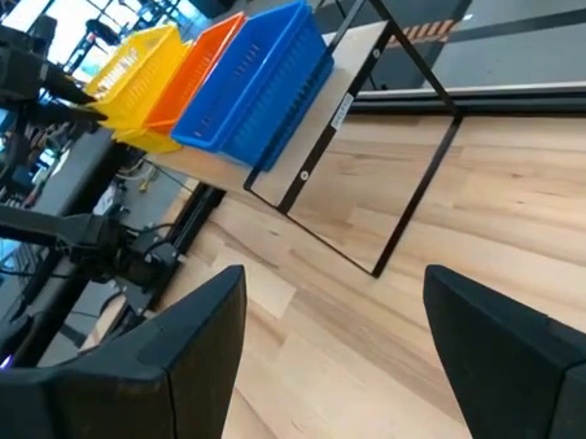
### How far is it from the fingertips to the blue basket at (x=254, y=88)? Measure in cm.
about 26.9cm

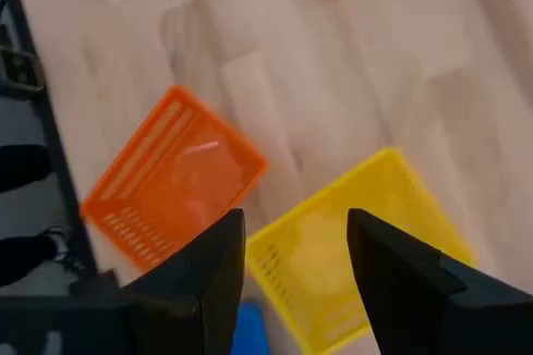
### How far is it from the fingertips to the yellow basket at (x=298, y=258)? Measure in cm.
about 24.8cm

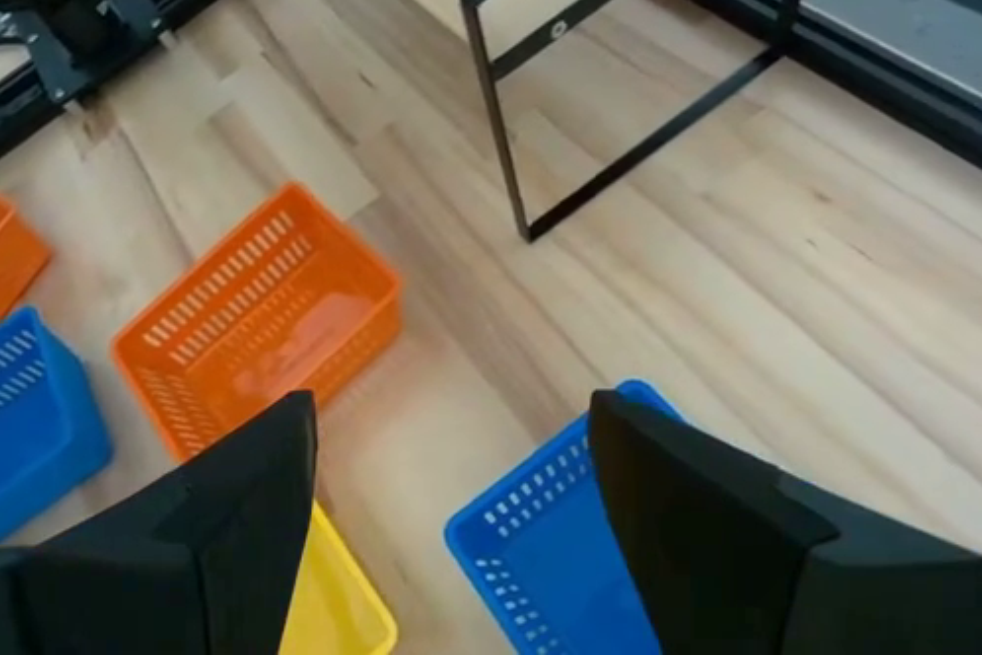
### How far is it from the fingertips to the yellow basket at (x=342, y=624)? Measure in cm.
about 26.9cm

